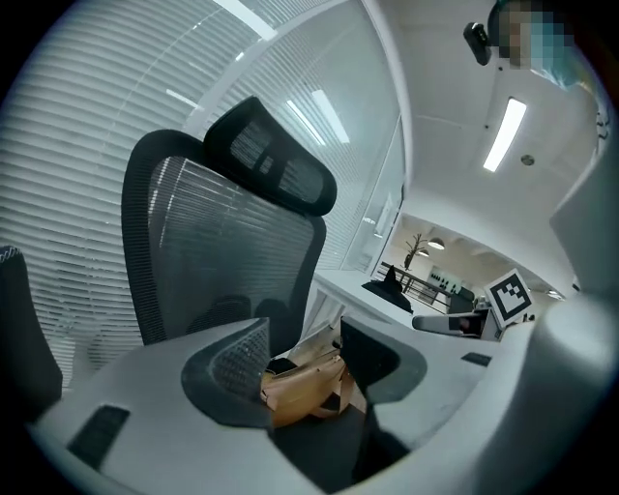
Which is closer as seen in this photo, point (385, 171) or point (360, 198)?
point (360, 198)

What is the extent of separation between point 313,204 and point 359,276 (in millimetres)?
913

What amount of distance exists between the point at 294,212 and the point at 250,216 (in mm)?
141

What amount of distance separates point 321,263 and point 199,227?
0.70 meters

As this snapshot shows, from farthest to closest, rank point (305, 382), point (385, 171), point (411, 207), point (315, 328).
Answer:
point (411, 207)
point (315, 328)
point (385, 171)
point (305, 382)

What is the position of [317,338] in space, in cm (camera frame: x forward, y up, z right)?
(136.0, -94.6, 8.5)

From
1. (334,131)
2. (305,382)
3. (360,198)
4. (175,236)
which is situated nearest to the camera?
(175,236)

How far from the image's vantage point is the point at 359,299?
24.18 inches

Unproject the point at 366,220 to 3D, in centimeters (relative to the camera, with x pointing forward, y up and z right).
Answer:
(117.3, 22.1, 47.6)

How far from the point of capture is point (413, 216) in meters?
2.55

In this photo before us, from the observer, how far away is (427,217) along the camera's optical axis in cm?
242.1

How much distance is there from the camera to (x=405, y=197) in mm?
2554

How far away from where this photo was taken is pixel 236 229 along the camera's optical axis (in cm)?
28.1

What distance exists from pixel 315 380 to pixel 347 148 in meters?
0.88

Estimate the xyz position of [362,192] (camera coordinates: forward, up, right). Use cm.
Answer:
(92.0, 36.7, 35.5)

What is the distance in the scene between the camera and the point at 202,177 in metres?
0.20

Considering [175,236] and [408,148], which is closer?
[175,236]

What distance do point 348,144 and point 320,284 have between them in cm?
71.9

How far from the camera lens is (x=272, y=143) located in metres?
0.27

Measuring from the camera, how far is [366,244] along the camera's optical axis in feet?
4.67

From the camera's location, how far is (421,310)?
81.6 cm

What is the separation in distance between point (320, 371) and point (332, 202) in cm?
44.0
